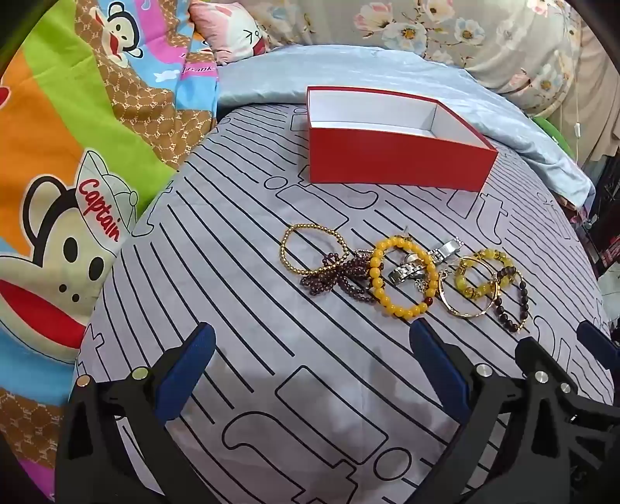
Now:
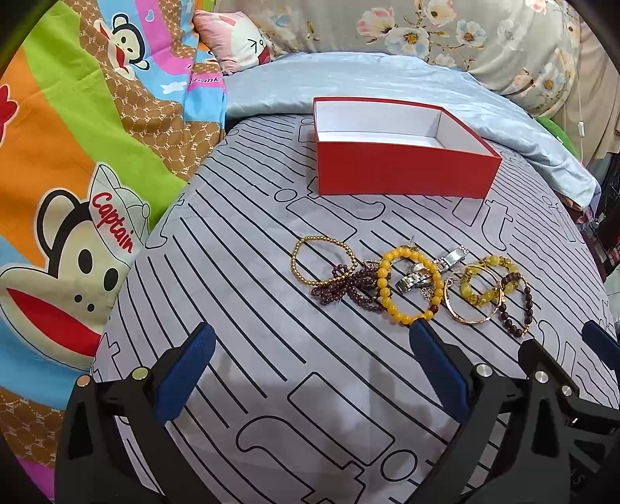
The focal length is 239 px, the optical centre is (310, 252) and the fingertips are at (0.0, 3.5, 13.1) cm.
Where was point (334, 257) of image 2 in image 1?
[325, 246]
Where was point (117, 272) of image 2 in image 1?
[103, 261]
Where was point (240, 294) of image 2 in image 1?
[227, 285]
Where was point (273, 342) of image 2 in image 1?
[261, 334]
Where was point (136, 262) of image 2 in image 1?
[122, 251]
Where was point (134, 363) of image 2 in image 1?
[118, 356]
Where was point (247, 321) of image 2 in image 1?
[234, 313]
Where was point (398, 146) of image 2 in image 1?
[392, 135]
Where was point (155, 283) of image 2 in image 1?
[140, 272]
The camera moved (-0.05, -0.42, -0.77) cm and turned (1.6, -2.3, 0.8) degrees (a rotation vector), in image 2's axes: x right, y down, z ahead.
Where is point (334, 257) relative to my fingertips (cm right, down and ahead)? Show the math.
In image 1: (325, 246)
Lens distortion: small
Corrected for the turn = (325, 246) rotated by (-1.6, 2.3, -0.8) degrees = (335, 252)
Shift in y = 252 - 257 = -5 px, too small to triangulate
Depth by eye ≈ 21.0 cm
Right of the camera = (x - centre x) × depth / focal length = (334 - 310) × 21.0 / 239 = 2.1 cm
Down from the camera = (y - centre y) × depth / focal length = (257 - 252) × 21.0 / 239 = 0.4 cm
From the fingertips = (right, down, depth) - fingertips = (2.1, 0.4, 21.0) - (0.0, 3.5, 13.1) = (2.1, -3.1, 7.9) cm
Between the fingers? no
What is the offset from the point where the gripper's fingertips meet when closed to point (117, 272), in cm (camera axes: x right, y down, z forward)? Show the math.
In image 1: (103, 261)
Lens distortion: too large to triangulate
Depth by eye ≈ 19.9 cm
Right of the camera ≈ -21.2 cm
Down from the camera ≈ 2.2 cm
From the fingertips = (right, down, depth) - fingertips = (-21.2, 2.2, 19.9) - (0.0, 3.5, 13.1) = (-21.2, -1.3, 6.8) cm
Between the fingers? no
